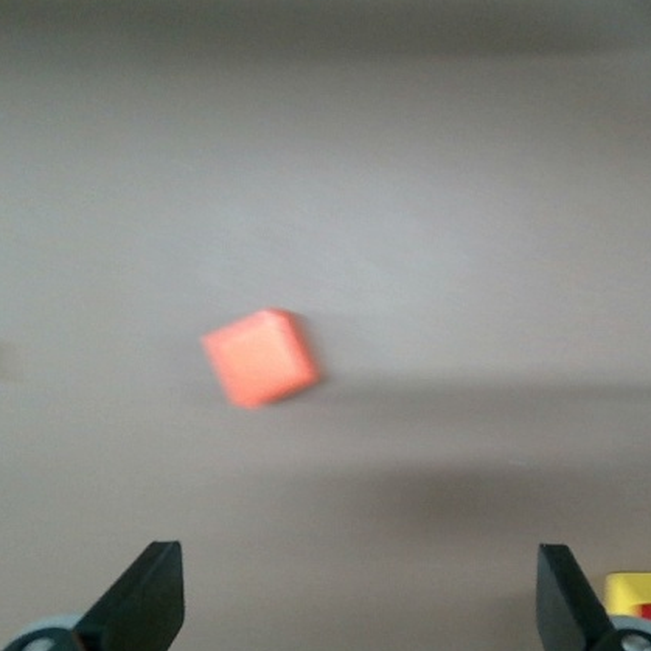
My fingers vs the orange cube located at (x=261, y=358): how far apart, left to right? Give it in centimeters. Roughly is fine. left 8
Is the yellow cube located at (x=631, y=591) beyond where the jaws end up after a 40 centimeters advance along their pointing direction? no
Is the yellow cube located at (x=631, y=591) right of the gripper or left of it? right
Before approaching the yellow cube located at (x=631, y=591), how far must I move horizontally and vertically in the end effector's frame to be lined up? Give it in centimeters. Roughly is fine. right 17, down 14
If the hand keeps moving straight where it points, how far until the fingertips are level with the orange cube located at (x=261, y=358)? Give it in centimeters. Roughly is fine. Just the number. 22
